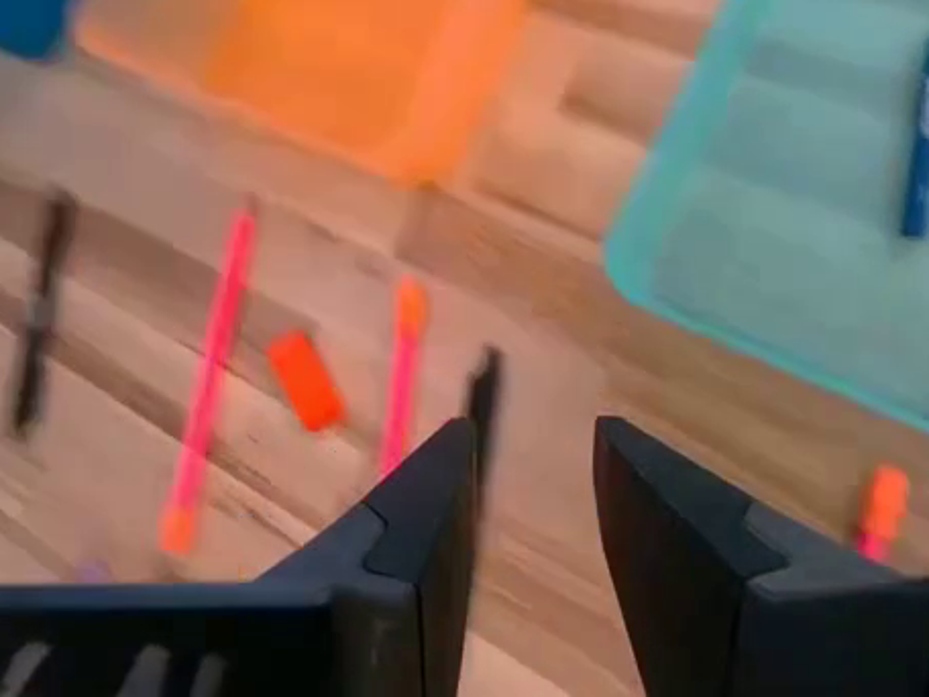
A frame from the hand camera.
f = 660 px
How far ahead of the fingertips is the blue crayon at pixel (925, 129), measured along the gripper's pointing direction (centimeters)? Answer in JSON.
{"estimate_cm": 17}
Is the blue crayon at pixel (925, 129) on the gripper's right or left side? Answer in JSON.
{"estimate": "right"}
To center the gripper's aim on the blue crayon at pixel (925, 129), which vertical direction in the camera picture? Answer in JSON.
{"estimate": "up"}
